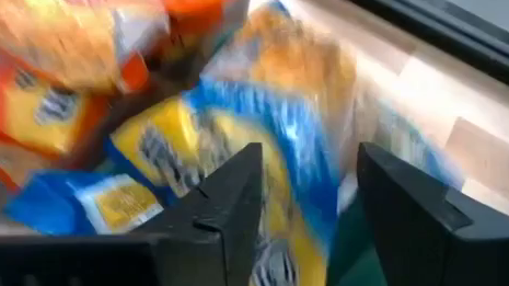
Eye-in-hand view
The packet at (39, 115) lies roughly 142 millimeters from the fingertips.
